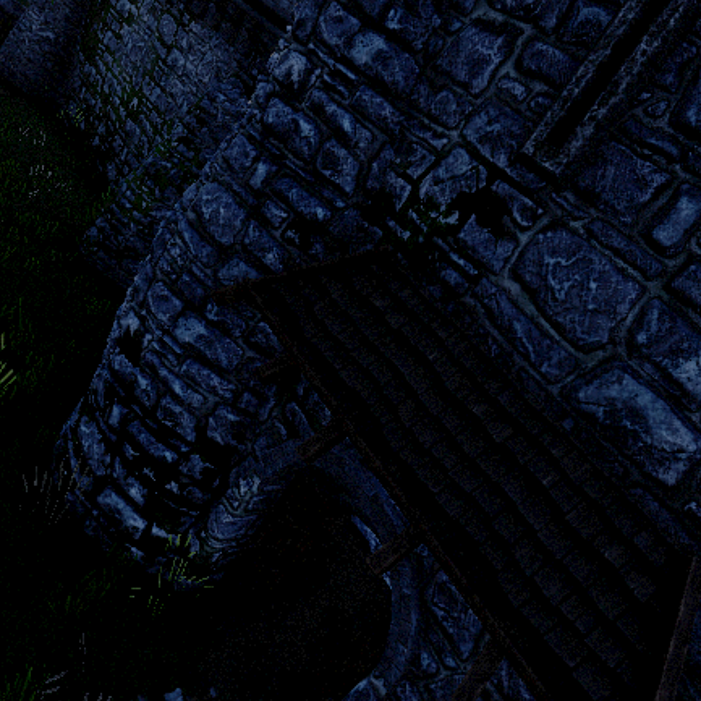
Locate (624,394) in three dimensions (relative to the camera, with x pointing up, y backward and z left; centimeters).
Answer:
(-38, -427, -235)

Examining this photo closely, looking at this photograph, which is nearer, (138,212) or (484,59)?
(484,59)

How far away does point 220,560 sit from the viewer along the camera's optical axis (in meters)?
8.19

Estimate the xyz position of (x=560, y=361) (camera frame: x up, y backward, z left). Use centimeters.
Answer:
(-11, -466, -195)

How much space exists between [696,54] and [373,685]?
6.87m

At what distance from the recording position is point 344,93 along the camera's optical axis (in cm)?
629

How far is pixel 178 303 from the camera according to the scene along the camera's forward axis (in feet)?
24.4

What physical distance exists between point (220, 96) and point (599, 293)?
1199 centimetres

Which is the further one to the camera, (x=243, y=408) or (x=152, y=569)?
(x=152, y=569)

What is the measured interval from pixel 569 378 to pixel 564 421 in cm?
40

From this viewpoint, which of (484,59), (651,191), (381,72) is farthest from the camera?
(381,72)

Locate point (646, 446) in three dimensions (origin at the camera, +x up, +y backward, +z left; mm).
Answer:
(-800, -4101, -2473)

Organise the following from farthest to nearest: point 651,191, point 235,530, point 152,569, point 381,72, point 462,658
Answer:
point 152,569, point 235,530, point 381,72, point 462,658, point 651,191

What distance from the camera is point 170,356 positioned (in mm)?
7496

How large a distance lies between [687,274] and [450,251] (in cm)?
230

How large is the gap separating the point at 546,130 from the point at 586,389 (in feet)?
8.09

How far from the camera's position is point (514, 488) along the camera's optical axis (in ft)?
14.1

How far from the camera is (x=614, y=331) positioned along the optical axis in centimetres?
438

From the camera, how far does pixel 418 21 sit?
19.8 feet

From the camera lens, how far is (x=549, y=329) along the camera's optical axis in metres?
4.77

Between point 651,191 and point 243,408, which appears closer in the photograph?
point 651,191

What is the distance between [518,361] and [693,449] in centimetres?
166

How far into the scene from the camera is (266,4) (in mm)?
12732
